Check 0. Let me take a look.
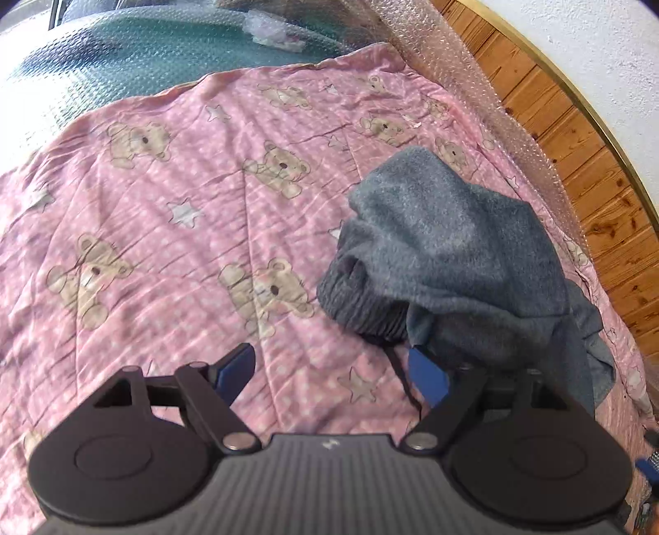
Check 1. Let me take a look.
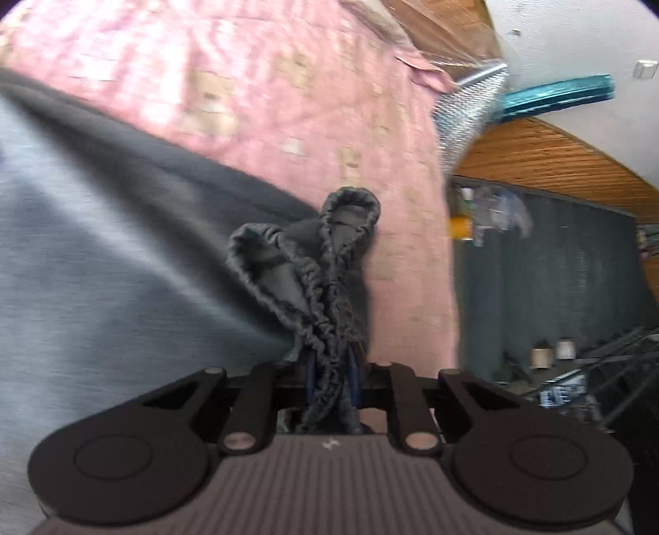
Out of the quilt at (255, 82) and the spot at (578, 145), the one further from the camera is the spot at (578, 145).
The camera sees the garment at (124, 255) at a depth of 0.125 m.
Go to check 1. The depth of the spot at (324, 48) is 0.298 m.
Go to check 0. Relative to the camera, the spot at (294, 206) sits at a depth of 0.256 m.
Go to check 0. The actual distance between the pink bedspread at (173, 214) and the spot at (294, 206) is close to 0.101 m.
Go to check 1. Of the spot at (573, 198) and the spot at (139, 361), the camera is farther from the spot at (573, 198).
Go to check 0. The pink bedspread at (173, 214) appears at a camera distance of 0.205 m.
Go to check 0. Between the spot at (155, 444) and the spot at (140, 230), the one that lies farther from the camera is the spot at (140, 230).
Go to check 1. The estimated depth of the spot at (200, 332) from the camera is 0.151 m.
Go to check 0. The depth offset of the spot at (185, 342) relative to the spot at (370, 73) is -0.273 m.
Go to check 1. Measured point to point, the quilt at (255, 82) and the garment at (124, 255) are 0.178 m apart.
